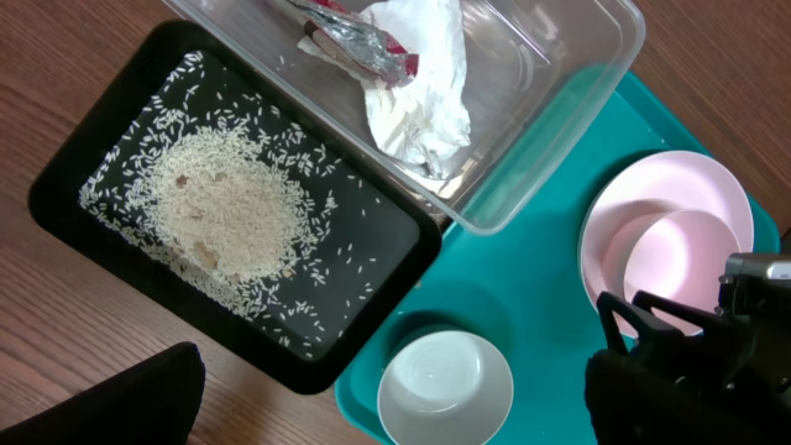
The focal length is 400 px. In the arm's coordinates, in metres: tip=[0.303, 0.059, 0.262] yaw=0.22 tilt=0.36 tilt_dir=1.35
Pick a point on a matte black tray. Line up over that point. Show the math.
Matte black tray: pixel (377, 229)
Where the gripper would land: (347, 222)
Gap right in the image: about 0.026 m
Gap up in the image: about -0.006 m
Image right, in the arm's axes = (cos(yaw), sin(yaw)) = (cos(0.22), sin(0.22)) = (0.976, 0.218)
Image up, in the arm's axes = (-sin(yaw), cos(yaw)) = (-0.218, 0.976)
Move = gap right * image right + gap up * image up = 0.026 * (0.976, 0.218) + (-0.006) * (-0.218, 0.976) = (0.027, 0.000) m
New position = tip + move = (0.303, 0.059) + (0.027, 0.000) = (0.330, 0.059) m
Length of the move = sqrt(0.027^2 + 0.000^2) = 0.027 m
Lined up before the move (within 0.02 m)? 0.027 >= 0.02, so no
